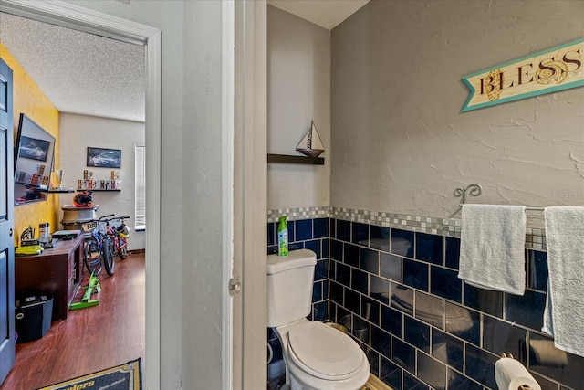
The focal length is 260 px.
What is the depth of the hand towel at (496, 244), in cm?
108.6
